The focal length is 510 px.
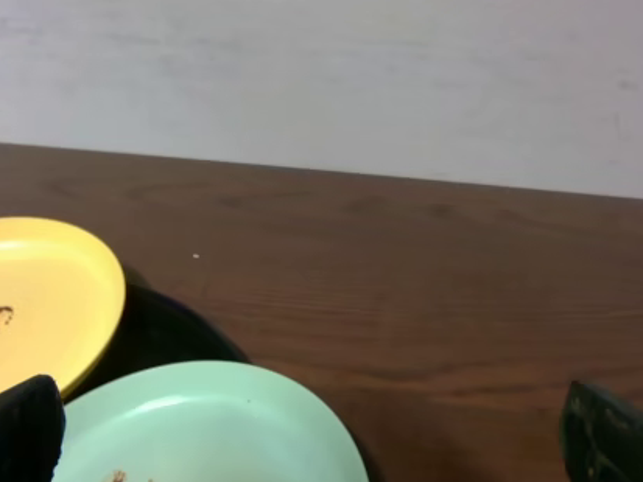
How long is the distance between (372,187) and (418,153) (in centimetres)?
6.9

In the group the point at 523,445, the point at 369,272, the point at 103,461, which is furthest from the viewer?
the point at 369,272

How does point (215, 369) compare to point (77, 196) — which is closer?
point (215, 369)

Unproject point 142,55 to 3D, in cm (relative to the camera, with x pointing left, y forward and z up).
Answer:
(20.5, 56.8, 21.2)

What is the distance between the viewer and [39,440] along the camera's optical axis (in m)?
0.086

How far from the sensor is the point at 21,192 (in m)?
0.535

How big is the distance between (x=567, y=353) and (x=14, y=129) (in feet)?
2.171

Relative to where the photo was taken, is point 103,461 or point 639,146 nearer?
point 103,461

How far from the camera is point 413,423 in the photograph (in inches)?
12.17

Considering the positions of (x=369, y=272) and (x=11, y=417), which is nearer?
(x=11, y=417)

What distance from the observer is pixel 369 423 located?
30.7 cm

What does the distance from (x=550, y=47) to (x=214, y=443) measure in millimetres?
515

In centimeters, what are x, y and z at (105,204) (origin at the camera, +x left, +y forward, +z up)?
(22.8, 52.4, 3.8)

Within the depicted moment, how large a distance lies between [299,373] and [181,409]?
87 millimetres

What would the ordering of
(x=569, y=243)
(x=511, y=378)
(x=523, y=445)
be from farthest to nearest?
1. (x=569, y=243)
2. (x=511, y=378)
3. (x=523, y=445)

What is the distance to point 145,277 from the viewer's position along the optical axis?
0.417 meters

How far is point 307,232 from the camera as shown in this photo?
0.502 meters

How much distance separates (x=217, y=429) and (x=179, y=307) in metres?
0.127

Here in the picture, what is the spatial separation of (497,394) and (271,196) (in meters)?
0.325

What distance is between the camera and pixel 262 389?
0.904 ft

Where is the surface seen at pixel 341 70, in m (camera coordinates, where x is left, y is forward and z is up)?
(-0.022, 0.565, 0.191)

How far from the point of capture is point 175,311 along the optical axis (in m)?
0.366

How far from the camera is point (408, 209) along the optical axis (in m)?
0.562
